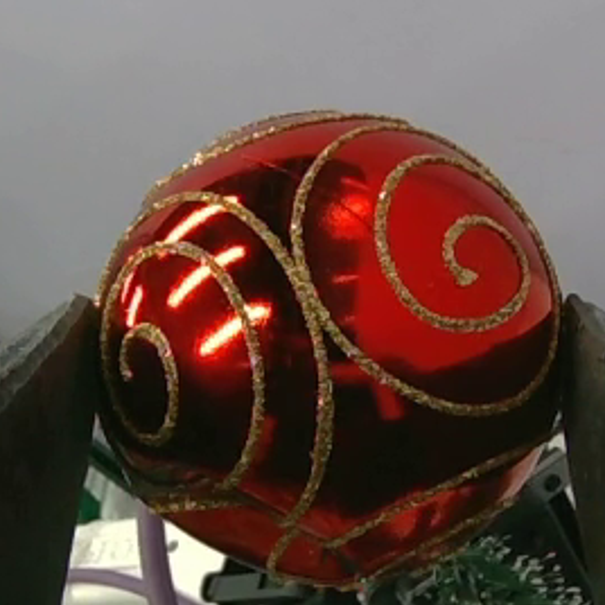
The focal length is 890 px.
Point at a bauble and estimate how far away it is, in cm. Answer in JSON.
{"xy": [326, 342], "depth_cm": 11.4}
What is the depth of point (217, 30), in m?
0.615
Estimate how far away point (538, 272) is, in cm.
13.2
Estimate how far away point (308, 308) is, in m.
0.115
